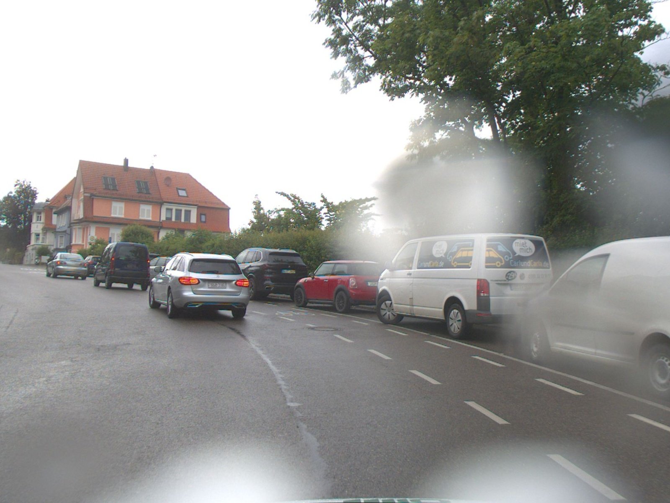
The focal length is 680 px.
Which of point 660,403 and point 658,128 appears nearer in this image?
point 660,403

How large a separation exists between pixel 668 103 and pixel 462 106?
17.1 feet

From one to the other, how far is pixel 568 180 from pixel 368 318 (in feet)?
21.4

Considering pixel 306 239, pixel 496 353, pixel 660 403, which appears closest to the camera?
pixel 660 403

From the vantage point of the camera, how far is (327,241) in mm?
29342

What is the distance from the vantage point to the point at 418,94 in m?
17.7

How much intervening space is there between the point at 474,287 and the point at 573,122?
5.79 metres

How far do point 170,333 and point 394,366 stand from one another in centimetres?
544

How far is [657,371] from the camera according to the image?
25.3 feet

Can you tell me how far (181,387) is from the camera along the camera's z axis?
8.21 metres

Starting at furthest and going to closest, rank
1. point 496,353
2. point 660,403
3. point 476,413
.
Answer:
point 496,353, point 660,403, point 476,413

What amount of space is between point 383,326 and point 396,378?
23.2 ft

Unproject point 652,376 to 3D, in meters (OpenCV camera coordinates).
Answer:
(3.67, 1.38, 7.70)

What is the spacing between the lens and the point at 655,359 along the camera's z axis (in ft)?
24.9

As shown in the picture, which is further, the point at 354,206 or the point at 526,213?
the point at 354,206

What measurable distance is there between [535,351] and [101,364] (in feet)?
21.2

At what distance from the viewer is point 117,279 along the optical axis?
26.7 metres

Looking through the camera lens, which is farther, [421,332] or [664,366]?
[421,332]

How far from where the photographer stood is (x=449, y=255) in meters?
13.5

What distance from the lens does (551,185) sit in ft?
68.2

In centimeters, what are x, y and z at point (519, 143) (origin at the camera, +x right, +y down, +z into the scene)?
(597, -333, 2165)

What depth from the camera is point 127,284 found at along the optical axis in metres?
27.3

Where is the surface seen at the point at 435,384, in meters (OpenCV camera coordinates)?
(1.27, 1.59, 8.48)
